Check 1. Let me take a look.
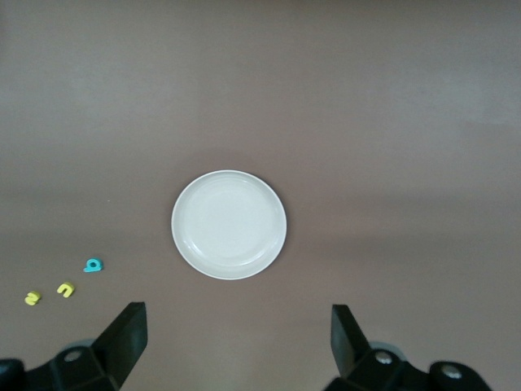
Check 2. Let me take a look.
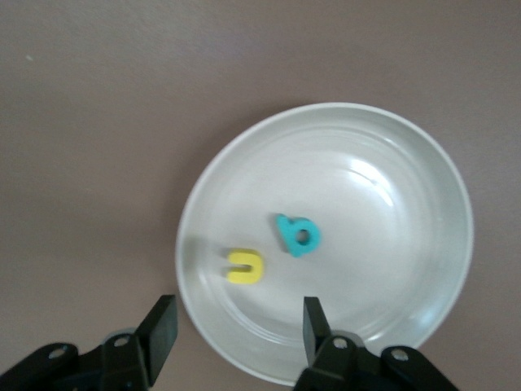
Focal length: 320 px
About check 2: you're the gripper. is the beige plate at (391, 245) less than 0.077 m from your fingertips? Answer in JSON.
{"estimate": false}
